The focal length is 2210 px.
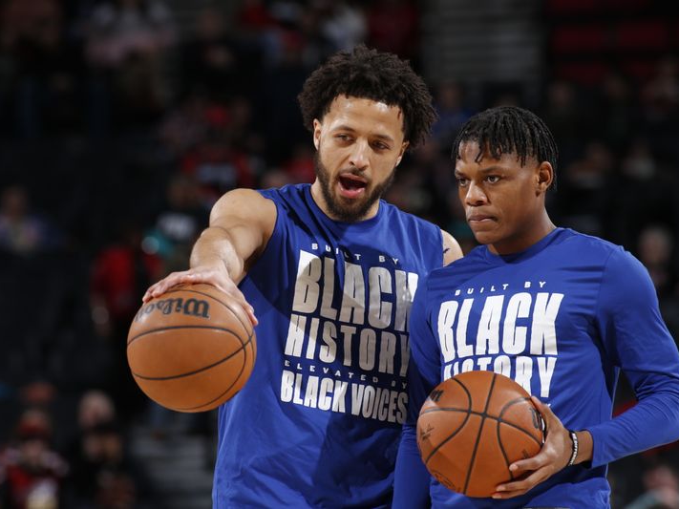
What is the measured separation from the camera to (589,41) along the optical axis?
3019 cm

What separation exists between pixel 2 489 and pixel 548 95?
33.8ft

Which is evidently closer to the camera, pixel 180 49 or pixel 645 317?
pixel 645 317

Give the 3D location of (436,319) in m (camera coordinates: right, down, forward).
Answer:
(0.31, 0.21, 7.02)

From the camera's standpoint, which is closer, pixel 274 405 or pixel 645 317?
pixel 645 317

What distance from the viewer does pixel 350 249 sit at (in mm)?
7914

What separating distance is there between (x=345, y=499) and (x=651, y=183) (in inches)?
552

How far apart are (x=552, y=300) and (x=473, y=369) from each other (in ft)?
1.06

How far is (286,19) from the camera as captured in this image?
27.5 m

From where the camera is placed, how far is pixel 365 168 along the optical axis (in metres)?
7.64

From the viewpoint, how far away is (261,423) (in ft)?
24.8

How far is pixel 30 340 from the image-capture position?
19418 mm

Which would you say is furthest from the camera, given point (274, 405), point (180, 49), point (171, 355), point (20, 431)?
point (180, 49)

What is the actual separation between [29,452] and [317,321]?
377 inches

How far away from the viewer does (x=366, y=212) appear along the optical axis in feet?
26.3

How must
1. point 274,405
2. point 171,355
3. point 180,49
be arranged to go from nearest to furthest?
point 171,355 < point 274,405 < point 180,49

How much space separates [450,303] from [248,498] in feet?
3.44

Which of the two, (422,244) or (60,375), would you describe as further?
(60,375)

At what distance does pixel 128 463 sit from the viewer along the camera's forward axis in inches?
694

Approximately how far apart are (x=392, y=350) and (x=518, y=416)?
1.85 metres

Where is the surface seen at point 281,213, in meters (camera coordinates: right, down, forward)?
(-0.21, -0.15, 7.83)

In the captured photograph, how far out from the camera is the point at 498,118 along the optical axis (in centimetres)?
689

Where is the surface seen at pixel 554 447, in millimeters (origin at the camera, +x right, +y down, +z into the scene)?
(585, 525, 6017)
